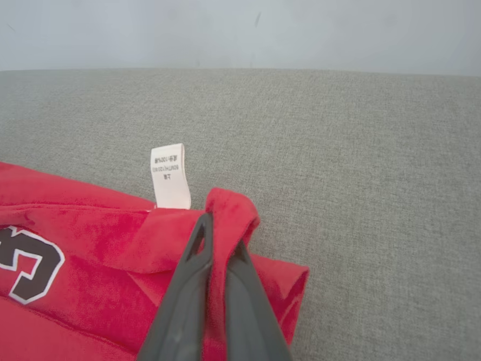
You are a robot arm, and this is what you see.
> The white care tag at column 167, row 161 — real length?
I make the white care tag at column 167, row 161 about 3.1 cm.
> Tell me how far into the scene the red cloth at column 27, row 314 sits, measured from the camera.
Roughly 14.8 cm from the viewpoint.
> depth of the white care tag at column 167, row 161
13.0 cm or so.
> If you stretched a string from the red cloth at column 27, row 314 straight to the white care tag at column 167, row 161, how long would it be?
Estimated: 12.1 cm.
